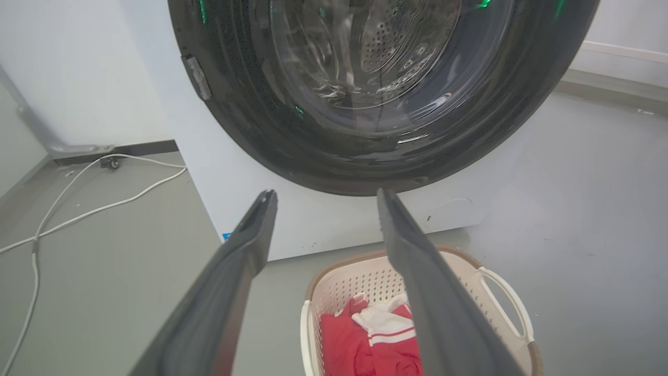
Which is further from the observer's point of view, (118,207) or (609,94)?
(609,94)

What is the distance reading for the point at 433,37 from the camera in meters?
0.38

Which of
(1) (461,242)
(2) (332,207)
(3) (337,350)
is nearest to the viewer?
(3) (337,350)

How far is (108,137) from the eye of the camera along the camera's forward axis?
3.024 ft

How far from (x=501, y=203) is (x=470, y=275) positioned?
16.35 inches

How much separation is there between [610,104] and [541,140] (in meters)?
0.69

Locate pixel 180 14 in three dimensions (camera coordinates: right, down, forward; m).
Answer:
(-0.154, -0.167, 0.250)

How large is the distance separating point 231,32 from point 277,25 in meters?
0.06

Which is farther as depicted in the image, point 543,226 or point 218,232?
point 543,226

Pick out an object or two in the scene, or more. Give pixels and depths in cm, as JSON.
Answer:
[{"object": "basket", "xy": [344, 284], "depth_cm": 46.1}]

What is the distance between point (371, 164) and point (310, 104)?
13.6 cm

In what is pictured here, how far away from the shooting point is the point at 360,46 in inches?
15.03

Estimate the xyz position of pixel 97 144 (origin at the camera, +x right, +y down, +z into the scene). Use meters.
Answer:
(-0.888, -0.136, 0.927)

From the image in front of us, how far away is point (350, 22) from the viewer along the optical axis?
1.166ft

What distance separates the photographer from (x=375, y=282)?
48.6cm

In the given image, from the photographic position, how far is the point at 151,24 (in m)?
0.27

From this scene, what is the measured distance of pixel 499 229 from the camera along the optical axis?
670 mm

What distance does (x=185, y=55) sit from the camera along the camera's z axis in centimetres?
27.0
